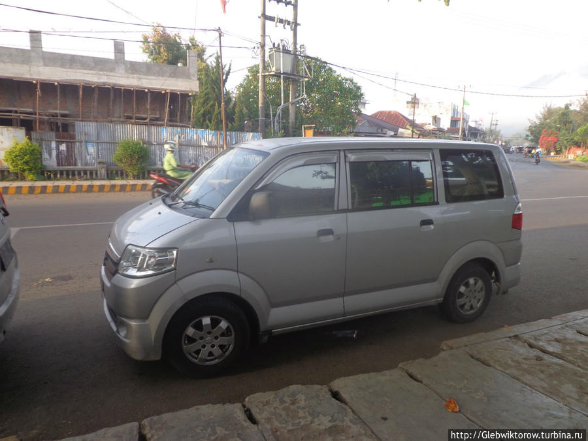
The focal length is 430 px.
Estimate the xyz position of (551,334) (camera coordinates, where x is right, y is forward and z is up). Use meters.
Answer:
(2.37, 3.93, -1.04)

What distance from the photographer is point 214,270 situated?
308 cm

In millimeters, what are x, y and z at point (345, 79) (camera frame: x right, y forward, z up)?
(4242, 34906, 11525)

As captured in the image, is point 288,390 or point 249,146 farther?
point 249,146

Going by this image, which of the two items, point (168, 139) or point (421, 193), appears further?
point (168, 139)

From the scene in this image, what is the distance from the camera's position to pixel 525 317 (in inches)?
184

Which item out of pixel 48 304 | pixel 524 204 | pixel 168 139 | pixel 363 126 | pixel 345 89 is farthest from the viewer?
pixel 363 126

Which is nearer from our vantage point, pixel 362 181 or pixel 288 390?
pixel 288 390

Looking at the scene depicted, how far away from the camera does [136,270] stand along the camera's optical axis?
3.02 metres

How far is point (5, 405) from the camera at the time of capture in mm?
2863

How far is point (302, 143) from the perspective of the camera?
3.61 metres

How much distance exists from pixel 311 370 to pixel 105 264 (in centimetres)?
188

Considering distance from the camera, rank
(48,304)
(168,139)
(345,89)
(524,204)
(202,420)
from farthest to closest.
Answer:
(345,89), (168,139), (524,204), (48,304), (202,420)

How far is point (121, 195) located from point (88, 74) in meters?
11.1

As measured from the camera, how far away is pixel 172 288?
9.77 feet

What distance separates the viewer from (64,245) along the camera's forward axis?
7.02 metres

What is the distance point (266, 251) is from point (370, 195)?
1.08 metres

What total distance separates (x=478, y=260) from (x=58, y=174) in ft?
54.7

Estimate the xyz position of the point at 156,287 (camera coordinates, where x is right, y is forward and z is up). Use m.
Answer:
(-0.95, 2.96, -0.47)

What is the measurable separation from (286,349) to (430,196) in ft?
6.31

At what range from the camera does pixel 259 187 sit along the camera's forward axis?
3.34 metres

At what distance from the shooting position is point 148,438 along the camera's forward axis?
243 cm

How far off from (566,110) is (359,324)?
78013 millimetres
